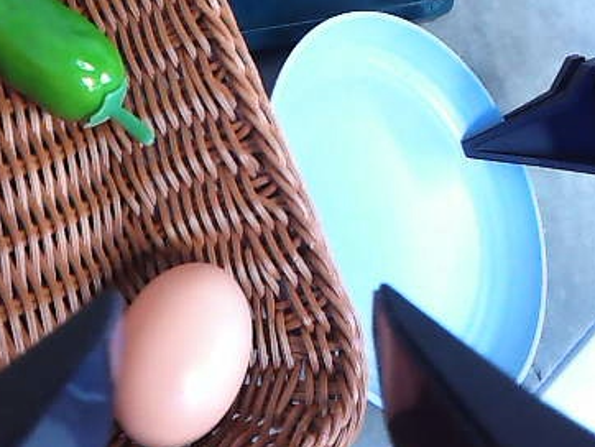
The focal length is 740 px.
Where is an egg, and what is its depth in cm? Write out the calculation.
Location: (183, 334)
Edge pixels: (182, 265), (182, 446)
Apparent span = 446 − 265 = 181 px
Physical span ≈ 5.5 cm
Depth = focal length × physical span / apparent span = 740 × 5.5 / 181 = 22.5 cm
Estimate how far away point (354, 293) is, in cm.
35.3
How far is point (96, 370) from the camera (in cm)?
10.6
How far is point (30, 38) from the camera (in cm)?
23.7
